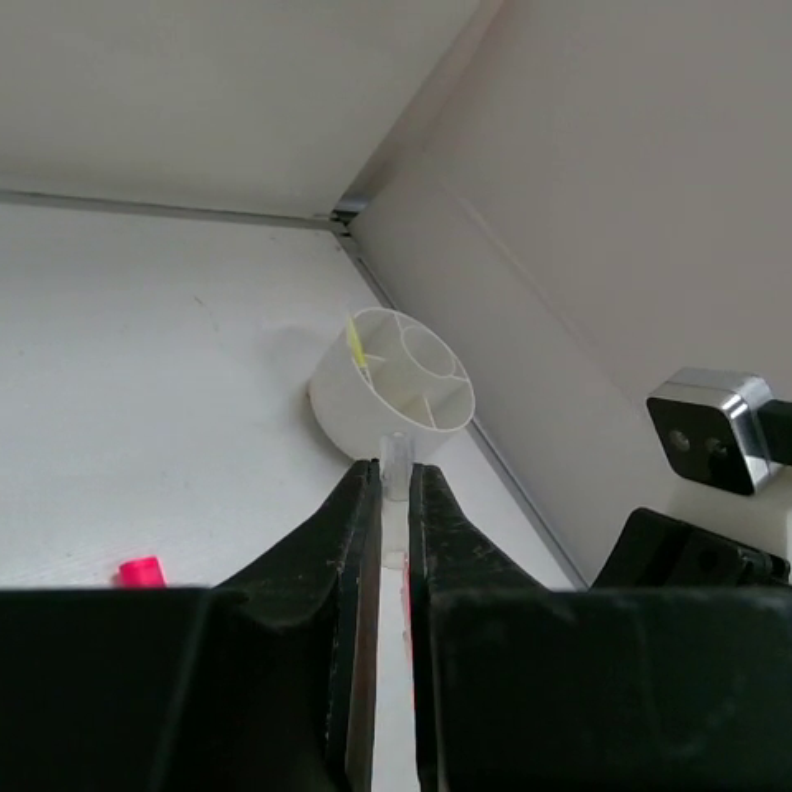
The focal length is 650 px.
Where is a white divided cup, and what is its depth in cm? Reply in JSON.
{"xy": [363, 418], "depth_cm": 57.5}
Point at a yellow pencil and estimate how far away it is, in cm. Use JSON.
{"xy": [357, 345], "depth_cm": 57.5}
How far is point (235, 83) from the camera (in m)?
0.623
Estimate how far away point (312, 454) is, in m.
0.604
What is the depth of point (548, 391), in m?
0.807
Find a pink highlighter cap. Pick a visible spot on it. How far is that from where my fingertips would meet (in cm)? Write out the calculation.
Where the fingertips would meet: at (400, 475), depth ≈ 14.9 cm
Pink highlighter cap: at (142, 571), depth ≈ 42.3 cm
Ahead = object depth − fingertip depth = 42.3 − 14.9 = 27.4 cm
Right of the fingertips ≈ -18.0 cm
Down from the fingertips ≈ 9.3 cm
Straight-line distance = √(ahead² + right² + down²) = √(27.4² + (-18.0)² + 9.3²) = 34.1 cm
